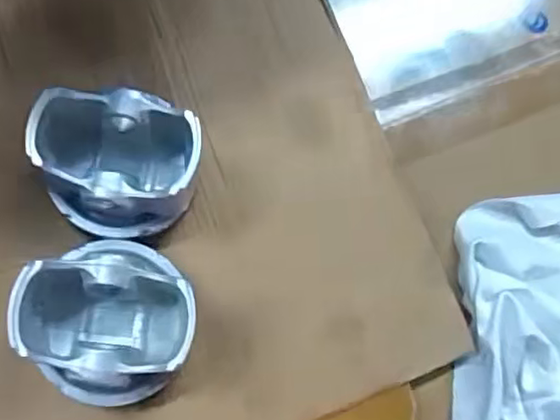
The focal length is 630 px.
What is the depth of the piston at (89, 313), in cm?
30.1
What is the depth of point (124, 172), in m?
0.29
